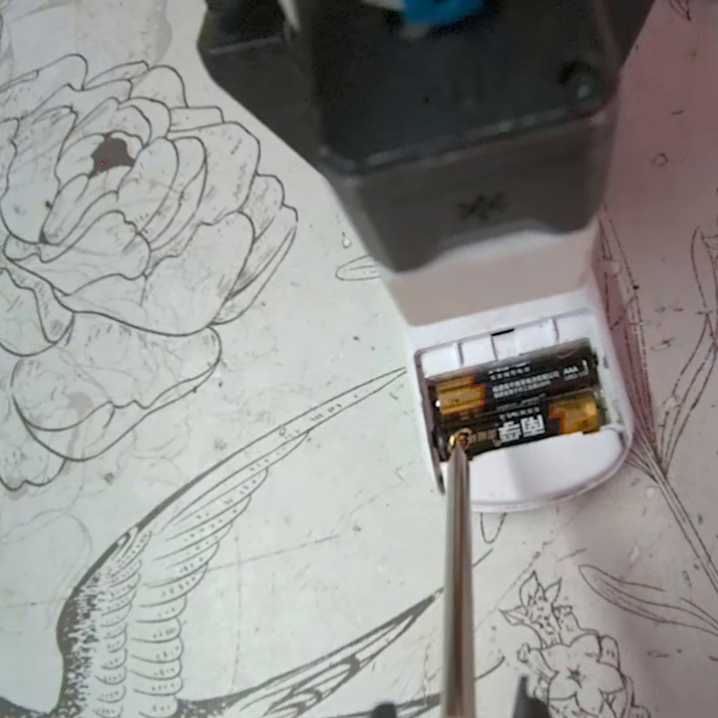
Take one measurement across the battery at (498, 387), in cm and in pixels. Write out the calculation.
True span ≈ 4.5 cm
Endpoints: (431, 409), (595, 357)
Span in the image = sqrt((595 - 431)^2 + (409 - 357)^2) = 172 px
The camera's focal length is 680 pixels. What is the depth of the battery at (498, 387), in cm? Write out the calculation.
Depth = focal length * true span / span in the image = 680 * 4.5 / 172 = 17.8 cm
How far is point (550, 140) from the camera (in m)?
0.079
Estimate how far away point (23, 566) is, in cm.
19.7
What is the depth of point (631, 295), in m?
0.200
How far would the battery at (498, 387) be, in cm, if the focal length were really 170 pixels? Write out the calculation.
Depth = focal length * true span / span in the image = 170 * 4.5 / 172 = 4.4 cm
